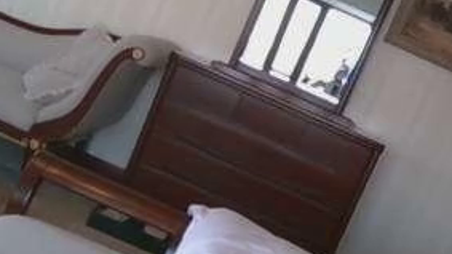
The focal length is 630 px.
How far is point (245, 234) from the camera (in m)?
1.616
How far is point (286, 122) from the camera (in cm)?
312.6
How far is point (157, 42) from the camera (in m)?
2.968
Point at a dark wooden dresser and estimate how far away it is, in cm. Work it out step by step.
Location: (224, 141)
Opposite edges: (149, 117), (359, 199)
Size in the image = √((359 - 149)² + (199 - 117)²) = 225 px
Real size ≈ 112.5 cm
Distance = focal length × real size / size in the image = 630 × 112.5 / 225 = 315.0 cm
